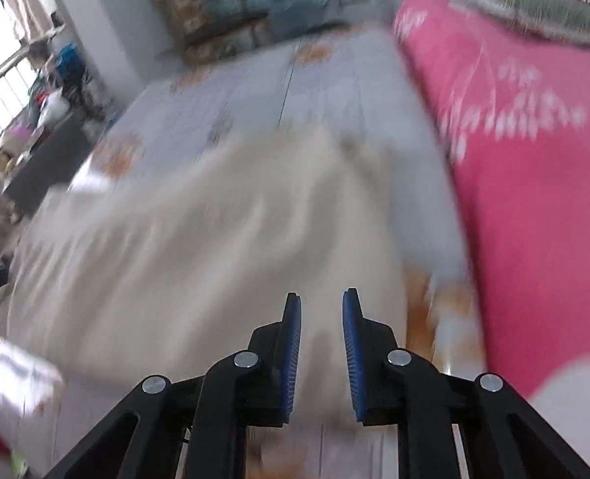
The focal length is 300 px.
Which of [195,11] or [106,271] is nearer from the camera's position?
[106,271]

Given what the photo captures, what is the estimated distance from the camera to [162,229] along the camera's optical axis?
0.734ft

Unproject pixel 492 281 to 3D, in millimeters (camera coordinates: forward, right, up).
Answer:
(163, 125, -28)

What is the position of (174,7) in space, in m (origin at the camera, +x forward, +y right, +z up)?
(1.287, -0.745, 1.334)

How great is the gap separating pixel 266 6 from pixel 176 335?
1.938 meters

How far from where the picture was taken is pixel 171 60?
1.608 m

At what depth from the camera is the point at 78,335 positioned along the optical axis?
187 millimetres

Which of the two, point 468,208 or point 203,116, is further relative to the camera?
point 203,116

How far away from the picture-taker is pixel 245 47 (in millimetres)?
1633

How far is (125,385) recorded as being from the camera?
164 mm

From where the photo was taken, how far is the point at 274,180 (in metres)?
0.230

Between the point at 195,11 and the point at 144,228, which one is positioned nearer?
the point at 144,228

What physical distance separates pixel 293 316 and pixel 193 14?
191.2 cm

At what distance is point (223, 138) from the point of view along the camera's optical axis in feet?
1.171

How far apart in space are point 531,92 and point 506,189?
154 mm

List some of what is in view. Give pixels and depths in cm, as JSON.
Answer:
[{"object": "chair", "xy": [209, 11], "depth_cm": 142.9}, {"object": "pink blanket", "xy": [570, 208], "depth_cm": 14.3}]

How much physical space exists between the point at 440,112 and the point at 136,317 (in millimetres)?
339

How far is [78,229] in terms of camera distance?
265mm
